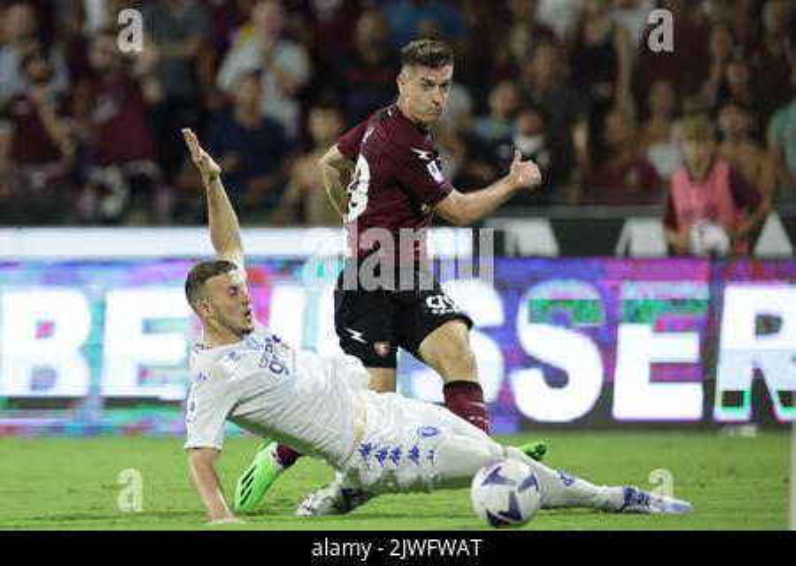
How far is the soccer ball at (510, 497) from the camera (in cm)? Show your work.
Endpoints: (470, 493), (541, 493)
True size ≈ 30.9 cm
Apparent size = 541 − 470 = 71 px
Focal length ≈ 1990 px
Distance from the camera = focal length × true size ÷ apparent size = 1990 × 30.9 ÷ 71 = 866.1 cm
